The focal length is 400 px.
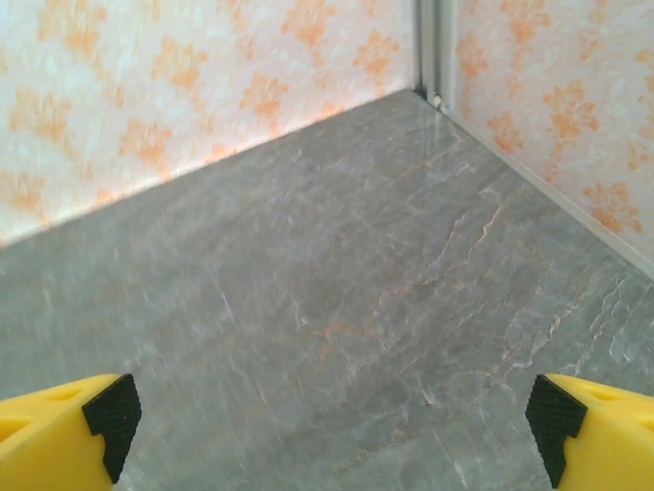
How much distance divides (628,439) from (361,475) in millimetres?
184

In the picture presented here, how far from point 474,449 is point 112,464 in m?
0.192

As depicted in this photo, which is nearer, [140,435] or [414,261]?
[140,435]

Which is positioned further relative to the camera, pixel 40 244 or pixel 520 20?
pixel 40 244

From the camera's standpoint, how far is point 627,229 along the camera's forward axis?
33.1 centimetres

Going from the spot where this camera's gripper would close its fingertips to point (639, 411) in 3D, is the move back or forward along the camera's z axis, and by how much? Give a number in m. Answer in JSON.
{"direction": "back", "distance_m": 0.022}

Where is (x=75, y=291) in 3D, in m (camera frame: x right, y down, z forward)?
(-0.231, 0.044, 0.357)

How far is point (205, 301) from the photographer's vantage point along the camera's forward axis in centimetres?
32.1

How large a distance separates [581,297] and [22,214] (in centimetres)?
54.2

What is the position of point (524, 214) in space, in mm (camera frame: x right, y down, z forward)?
(156, -22, 320)

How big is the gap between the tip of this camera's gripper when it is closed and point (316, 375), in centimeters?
17.6

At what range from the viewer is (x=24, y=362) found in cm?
31.4

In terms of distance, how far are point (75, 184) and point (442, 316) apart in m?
0.414

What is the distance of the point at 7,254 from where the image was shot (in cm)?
41.2

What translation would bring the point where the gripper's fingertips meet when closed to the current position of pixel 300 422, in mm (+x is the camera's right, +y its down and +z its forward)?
(-19, 75, 149)

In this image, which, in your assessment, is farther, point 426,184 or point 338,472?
point 426,184

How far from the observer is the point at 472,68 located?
447 mm

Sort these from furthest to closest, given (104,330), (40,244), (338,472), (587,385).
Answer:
1. (40,244)
2. (104,330)
3. (338,472)
4. (587,385)

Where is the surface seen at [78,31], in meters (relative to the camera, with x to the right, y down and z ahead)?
(-0.228, -0.190, 0.357)

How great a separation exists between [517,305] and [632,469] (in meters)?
0.219

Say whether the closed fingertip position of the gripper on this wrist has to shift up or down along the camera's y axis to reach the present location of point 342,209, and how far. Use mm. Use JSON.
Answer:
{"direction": "up", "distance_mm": 65}

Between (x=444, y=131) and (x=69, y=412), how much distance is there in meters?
0.407

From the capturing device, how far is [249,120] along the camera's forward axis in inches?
18.45

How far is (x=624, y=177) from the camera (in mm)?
315

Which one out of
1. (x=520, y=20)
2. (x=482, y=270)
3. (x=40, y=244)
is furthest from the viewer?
(x=40, y=244)

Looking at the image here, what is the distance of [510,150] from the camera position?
17.38 inches

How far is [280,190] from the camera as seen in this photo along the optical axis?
397 millimetres
